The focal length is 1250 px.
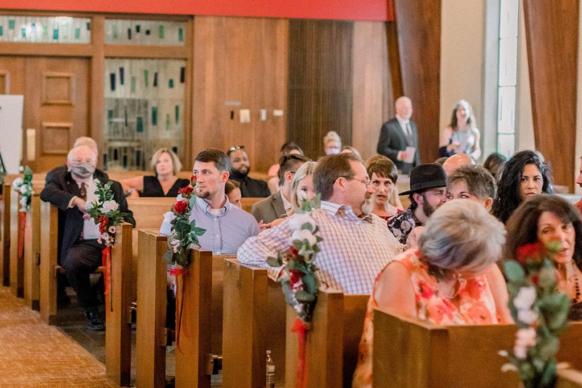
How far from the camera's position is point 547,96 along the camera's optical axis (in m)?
12.0

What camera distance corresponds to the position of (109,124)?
14957 millimetres

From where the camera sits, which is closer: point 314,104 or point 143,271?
point 143,271

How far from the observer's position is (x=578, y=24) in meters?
12.1

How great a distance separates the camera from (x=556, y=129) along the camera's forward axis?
39.6ft

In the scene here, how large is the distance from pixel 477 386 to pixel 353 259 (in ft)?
4.49

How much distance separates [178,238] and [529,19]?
751cm

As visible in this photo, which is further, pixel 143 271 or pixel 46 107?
pixel 46 107

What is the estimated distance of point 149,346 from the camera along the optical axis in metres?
5.70

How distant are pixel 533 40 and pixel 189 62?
4538 mm

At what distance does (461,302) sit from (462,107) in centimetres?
854

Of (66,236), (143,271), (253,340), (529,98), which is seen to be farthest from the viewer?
(529,98)

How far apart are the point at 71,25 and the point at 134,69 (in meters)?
0.92

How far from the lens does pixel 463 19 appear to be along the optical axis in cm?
1453

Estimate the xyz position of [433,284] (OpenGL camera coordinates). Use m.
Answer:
(0.42, -0.27, -3.74)

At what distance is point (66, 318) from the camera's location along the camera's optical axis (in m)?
8.24

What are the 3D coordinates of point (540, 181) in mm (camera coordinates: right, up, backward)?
(1175, 58, -5979)

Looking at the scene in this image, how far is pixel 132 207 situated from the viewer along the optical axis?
8.09 meters

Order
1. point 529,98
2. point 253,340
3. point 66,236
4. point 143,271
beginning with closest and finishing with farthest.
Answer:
point 253,340, point 143,271, point 66,236, point 529,98

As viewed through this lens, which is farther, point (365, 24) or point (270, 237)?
point (365, 24)

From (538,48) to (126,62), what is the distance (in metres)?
5.20

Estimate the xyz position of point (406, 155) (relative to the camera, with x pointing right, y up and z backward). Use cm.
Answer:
(120, 40, -1312)

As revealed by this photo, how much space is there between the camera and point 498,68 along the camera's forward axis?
46.6 feet
